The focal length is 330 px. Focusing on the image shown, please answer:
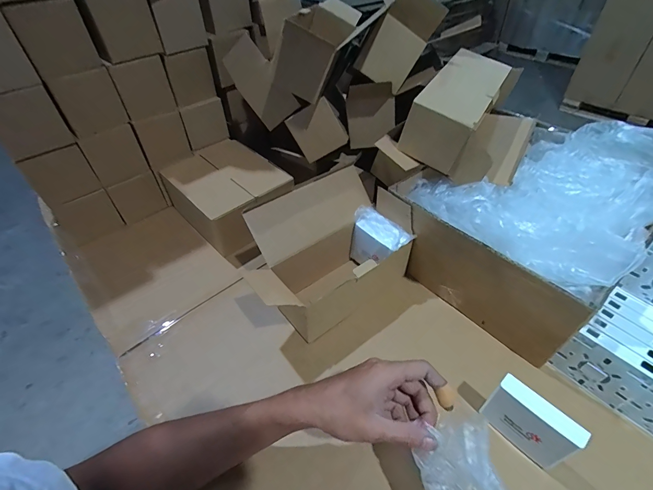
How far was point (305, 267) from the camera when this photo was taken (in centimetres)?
53.8

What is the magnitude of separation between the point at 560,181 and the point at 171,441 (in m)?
0.556

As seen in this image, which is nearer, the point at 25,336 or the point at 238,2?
the point at 238,2

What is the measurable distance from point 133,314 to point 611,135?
2.508ft

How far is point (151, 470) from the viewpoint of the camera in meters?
0.322

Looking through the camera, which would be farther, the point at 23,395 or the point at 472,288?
the point at 23,395

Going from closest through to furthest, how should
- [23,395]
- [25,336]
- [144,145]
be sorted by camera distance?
1. [144,145]
2. [23,395]
3. [25,336]

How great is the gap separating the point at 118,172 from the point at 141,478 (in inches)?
27.44

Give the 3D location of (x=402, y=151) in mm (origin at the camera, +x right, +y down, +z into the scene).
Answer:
(127, -157, 549)

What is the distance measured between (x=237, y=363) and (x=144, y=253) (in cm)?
35.2

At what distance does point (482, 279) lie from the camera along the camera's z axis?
0.471m

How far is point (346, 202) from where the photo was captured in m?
0.552

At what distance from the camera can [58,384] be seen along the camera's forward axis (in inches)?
47.20

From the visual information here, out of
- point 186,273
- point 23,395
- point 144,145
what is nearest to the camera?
point 186,273

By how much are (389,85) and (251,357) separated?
50.3 cm

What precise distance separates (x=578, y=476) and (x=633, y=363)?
146 millimetres

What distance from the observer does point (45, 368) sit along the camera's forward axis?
3.999 feet

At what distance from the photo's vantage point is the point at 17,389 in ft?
3.863

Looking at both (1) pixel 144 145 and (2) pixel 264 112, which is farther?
(1) pixel 144 145

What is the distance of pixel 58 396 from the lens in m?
1.180

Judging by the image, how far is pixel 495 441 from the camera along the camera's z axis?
420 millimetres

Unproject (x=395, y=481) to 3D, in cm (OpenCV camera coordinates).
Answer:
(7.9, 27.1, 37.5)

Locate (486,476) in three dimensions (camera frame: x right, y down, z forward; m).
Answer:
(0.133, 0.193, 0.274)
